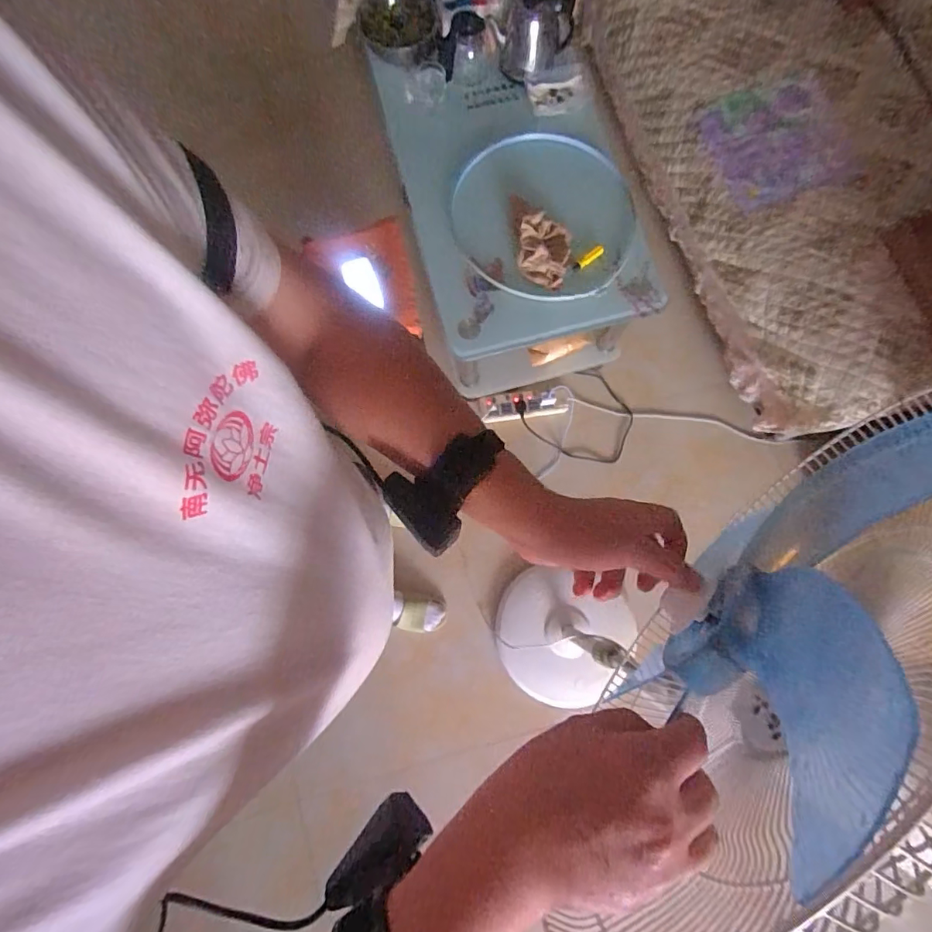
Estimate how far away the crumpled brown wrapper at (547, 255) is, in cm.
111.9
